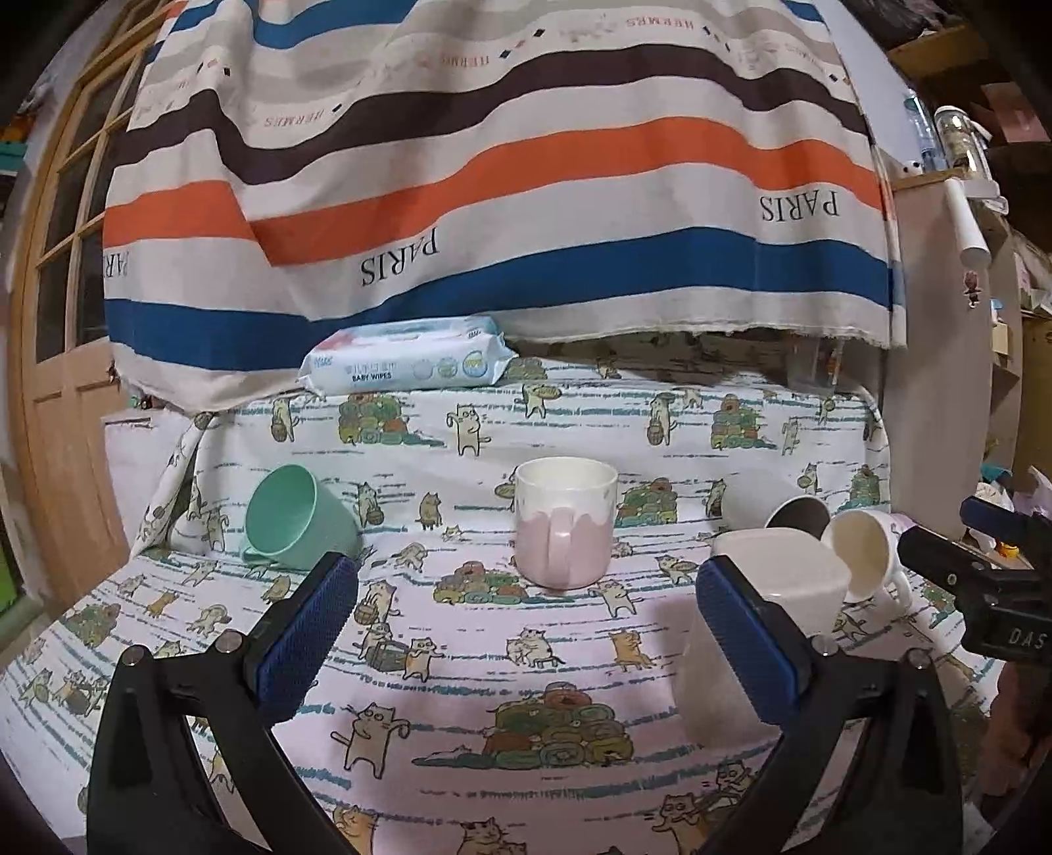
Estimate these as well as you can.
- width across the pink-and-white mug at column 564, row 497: 3.0 inches.
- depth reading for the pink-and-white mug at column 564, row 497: 11.3 inches.
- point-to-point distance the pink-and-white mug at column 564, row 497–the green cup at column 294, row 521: 10.3 inches.
